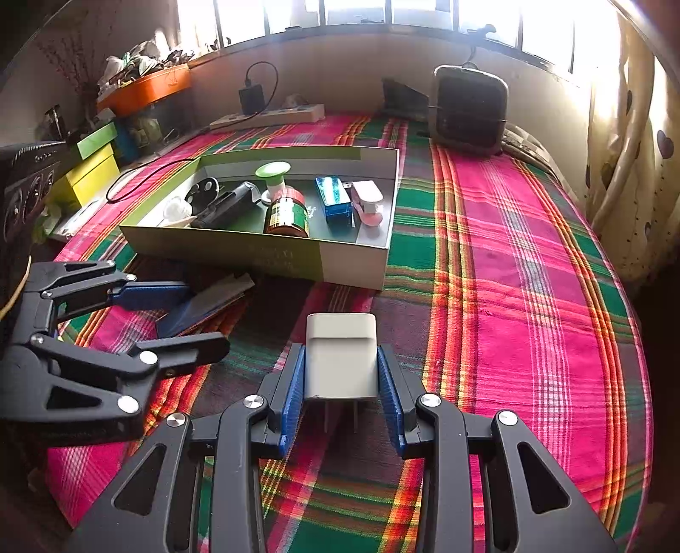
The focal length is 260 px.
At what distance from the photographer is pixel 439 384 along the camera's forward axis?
12.0 cm

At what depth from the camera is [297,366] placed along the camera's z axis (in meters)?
0.101

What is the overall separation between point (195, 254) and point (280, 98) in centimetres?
52.6

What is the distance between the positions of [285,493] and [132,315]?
0.555 feet

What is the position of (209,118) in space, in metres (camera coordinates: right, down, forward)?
(-0.361, -0.466, 0.556)

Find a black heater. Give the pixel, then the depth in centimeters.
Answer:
(468, 109), 27.0 centimeters

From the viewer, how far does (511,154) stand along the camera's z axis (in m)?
0.338

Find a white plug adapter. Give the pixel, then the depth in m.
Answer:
[341,340], 0.114 m

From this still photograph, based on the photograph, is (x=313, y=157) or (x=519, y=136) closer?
(x=313, y=157)

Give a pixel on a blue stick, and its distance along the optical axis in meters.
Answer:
(334, 198), 0.202 meters

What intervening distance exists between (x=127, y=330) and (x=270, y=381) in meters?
0.147

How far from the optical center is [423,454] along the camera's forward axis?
6.5cm

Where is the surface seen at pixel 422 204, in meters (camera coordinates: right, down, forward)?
(0.077, -0.074, 0.224)

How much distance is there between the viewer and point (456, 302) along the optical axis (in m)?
0.152

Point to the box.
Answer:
(264, 255)

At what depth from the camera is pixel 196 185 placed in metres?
0.220

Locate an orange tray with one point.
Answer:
(147, 87)

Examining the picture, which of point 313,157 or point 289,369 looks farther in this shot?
point 313,157

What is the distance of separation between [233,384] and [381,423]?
0.079 m

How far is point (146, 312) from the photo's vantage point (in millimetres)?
159

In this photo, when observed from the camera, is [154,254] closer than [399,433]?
No

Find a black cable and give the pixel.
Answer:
(143, 181)

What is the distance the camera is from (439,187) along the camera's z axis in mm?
245
